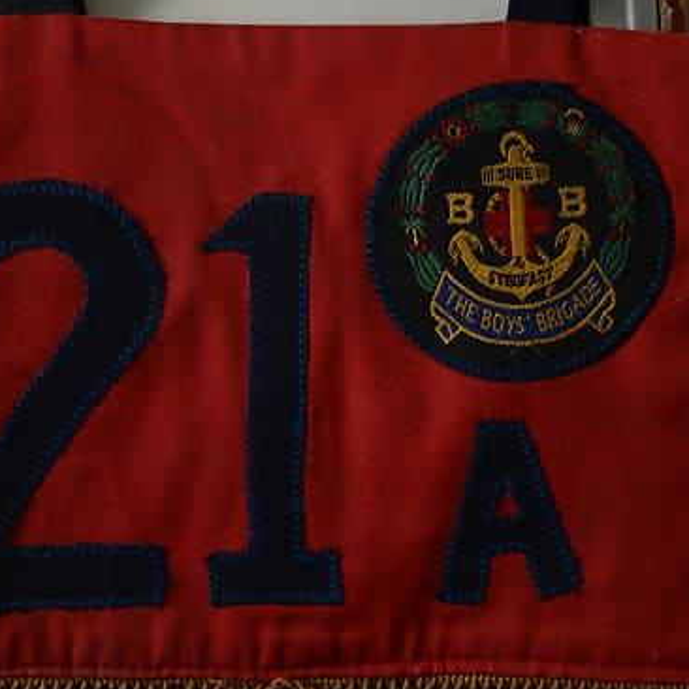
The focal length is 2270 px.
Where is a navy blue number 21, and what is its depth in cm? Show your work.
Pixel: (80, 388)
Edges: (106, 196), (121, 603)
Size in the image = √((121 − 106)² + (603 − 196)²) = 407 px
Real size ≈ 12.0 cm
Depth = focal length × real size ÷ size in the image = 2270 × 12.0 ÷ 407 = 66.9 cm
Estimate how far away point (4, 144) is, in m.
0.673
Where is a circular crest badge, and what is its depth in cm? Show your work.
Pixel: (518, 232)
Edges: (371, 255), (669, 209)
Size in the image = √((669 − 371)² + (255 − 209)²) = 302 px
Real size ≈ 9.0 cm
Depth = focal length × real size ÷ size in the image = 2270 × 9.0 ÷ 302 = 67.6 cm
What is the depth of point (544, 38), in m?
0.687
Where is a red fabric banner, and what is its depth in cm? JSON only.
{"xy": [292, 347], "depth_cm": 67.5}
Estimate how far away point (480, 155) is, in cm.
68.2
